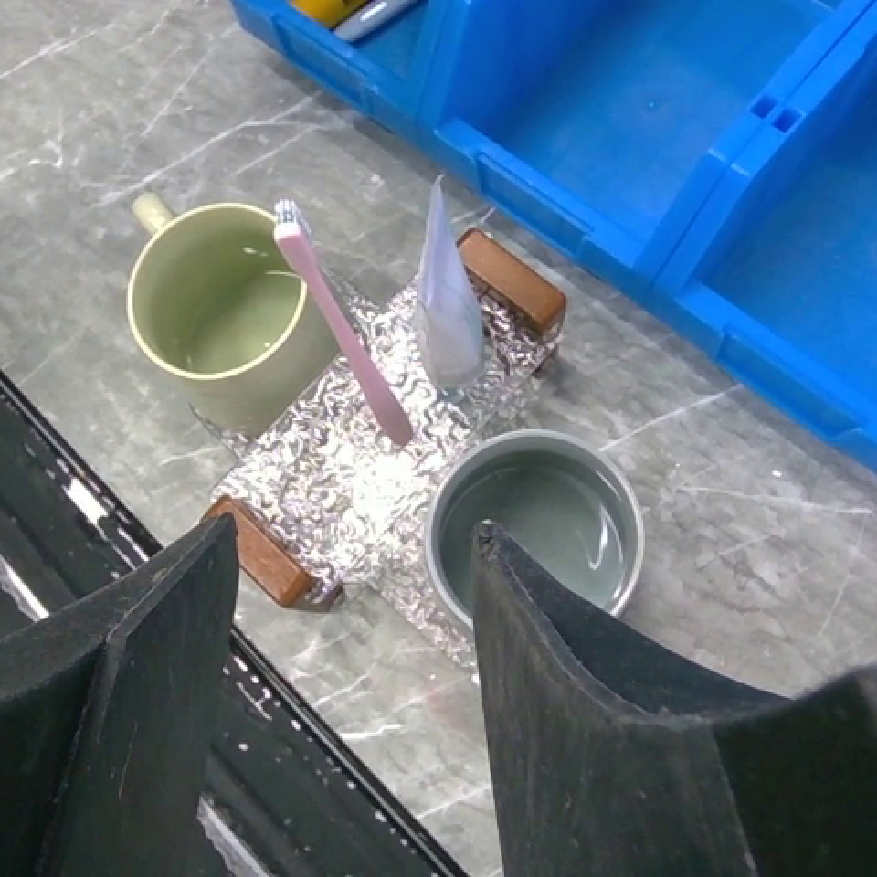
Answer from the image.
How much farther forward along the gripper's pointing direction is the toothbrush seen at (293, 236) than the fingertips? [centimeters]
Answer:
13.8 cm
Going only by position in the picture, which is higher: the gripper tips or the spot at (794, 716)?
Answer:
The gripper tips
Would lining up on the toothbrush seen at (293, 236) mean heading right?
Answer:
No
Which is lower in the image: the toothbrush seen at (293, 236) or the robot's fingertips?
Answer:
The robot's fingertips
